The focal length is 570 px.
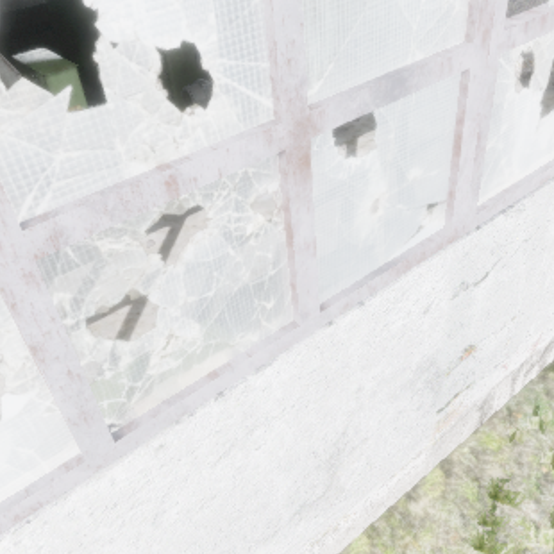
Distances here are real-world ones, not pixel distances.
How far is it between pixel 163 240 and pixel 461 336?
217 inches

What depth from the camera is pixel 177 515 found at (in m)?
3.20

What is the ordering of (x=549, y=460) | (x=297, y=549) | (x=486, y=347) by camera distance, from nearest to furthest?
(x=297, y=549), (x=486, y=347), (x=549, y=460)

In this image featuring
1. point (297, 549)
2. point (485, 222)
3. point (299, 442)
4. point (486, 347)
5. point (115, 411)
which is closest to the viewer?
point (115, 411)

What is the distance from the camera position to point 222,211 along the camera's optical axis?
371 inches

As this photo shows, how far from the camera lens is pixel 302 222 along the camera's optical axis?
2.82 meters

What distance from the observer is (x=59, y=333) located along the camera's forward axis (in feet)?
7.27

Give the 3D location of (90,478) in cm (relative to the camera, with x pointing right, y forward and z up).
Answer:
(-87, 266, -94)

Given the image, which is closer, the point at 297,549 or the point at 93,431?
the point at 93,431

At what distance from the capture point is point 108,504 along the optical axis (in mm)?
2786

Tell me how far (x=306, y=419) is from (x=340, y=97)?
1.99 m

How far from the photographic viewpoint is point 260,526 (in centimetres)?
386

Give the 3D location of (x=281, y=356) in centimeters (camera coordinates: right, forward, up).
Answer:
(2, 316, -44)

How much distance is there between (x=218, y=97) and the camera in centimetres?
1061

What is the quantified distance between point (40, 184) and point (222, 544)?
6.67 meters

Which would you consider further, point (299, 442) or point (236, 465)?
point (299, 442)

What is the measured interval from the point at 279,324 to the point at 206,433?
71cm

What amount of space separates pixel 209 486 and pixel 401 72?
2460 mm

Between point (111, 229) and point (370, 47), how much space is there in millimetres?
7218

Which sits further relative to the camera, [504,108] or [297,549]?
[504,108]

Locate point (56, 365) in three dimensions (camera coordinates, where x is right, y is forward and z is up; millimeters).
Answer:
(-878, 2272, -351)

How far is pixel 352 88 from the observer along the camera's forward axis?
269 centimetres

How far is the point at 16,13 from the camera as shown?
1710 cm
